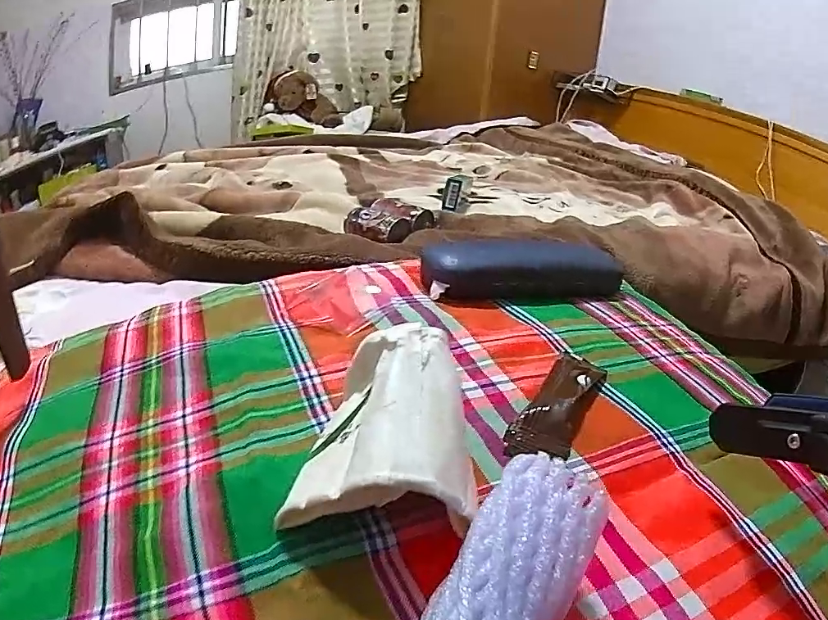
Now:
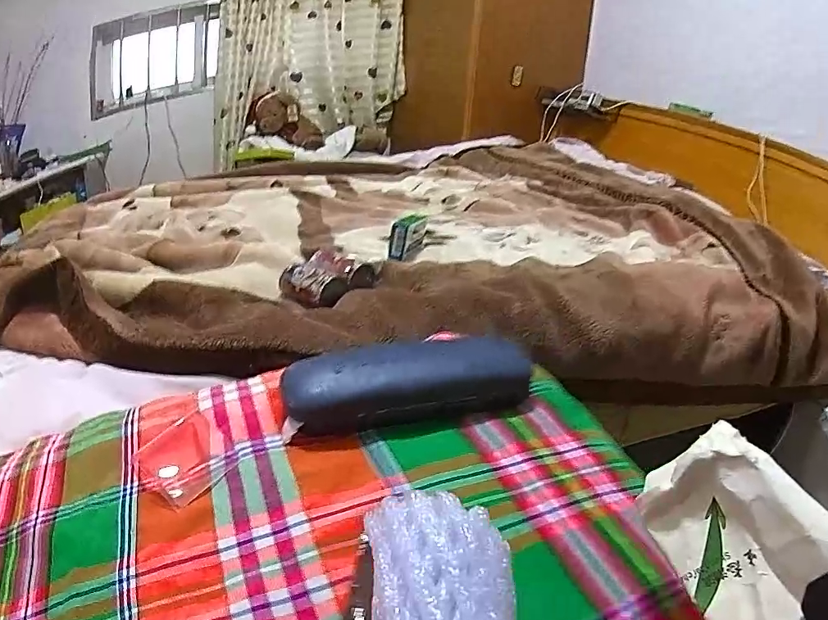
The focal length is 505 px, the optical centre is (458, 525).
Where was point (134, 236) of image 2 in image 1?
[183, 187]
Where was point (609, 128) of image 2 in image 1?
[622, 111]
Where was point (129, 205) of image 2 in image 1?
[162, 168]
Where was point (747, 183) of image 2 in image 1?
[756, 165]
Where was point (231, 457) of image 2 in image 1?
[386, 307]
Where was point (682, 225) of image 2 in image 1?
[699, 199]
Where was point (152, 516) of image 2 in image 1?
[320, 339]
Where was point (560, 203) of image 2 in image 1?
[581, 177]
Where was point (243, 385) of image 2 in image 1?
[376, 264]
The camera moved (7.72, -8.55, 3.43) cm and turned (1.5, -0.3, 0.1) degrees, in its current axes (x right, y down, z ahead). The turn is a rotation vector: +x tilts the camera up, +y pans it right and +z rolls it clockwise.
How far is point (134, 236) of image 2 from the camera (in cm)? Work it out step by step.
In image 1: (183, 187)
Lens distortion: too large to triangulate
Estimated depth ≈ 64.4 cm
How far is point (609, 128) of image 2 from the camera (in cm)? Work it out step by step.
In image 1: (622, 111)
Lens distortion: too large to triangulate
Estimated depth ≈ 137.7 cm
